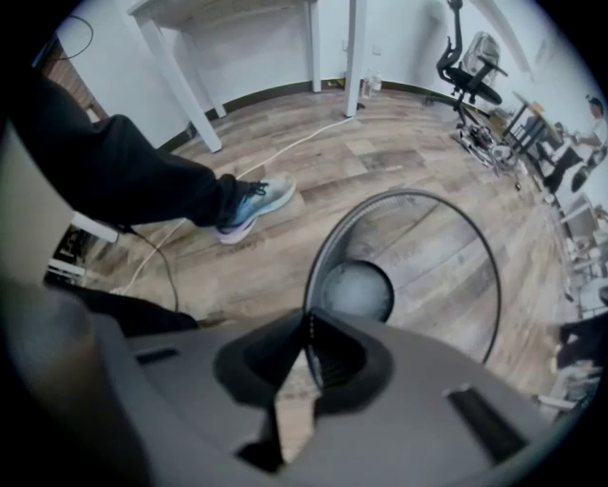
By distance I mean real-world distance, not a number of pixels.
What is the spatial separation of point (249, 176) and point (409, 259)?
0.625 meters

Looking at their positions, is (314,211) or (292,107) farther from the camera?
(292,107)

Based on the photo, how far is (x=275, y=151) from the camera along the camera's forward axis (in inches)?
21.78

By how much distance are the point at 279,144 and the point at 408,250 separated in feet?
2.154

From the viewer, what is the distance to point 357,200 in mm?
440

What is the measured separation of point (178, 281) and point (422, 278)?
77.8 centimetres

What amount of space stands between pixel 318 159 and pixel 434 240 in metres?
0.506

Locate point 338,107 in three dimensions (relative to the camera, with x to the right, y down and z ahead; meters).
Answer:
(0.188, -0.796, 0.687)

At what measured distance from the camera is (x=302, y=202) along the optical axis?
451 mm

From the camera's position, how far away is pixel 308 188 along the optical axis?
0.469 metres

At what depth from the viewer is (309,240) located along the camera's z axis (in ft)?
1.325

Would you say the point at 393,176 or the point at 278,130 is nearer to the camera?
the point at 393,176

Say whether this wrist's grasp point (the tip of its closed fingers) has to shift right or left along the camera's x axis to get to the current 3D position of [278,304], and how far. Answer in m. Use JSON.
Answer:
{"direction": "left", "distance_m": 0.069}

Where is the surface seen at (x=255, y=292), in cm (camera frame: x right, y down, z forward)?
(-14.5, 15.0, 36.1)

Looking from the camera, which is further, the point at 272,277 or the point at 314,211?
the point at 314,211

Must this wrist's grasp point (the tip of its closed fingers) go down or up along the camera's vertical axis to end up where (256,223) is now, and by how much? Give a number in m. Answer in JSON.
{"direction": "up", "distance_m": 0.099}

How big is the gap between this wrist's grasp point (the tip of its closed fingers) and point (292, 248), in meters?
0.295

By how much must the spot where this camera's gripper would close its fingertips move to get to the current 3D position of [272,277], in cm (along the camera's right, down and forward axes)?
(-9.1, 5.5, 26.7)

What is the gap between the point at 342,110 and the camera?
26.41 inches

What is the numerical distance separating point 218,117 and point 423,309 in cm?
157.5

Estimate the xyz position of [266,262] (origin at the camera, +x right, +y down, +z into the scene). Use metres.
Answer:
(-0.117, 0.069, 0.390)

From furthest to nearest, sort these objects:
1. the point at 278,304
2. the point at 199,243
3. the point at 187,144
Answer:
the point at 187,144, the point at 199,243, the point at 278,304

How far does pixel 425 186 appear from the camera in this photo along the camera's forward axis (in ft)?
1.464

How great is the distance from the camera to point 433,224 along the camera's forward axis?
1.282ft

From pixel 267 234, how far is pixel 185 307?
14.44 inches

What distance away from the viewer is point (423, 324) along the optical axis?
0.954 feet

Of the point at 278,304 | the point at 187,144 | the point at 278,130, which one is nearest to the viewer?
the point at 278,304
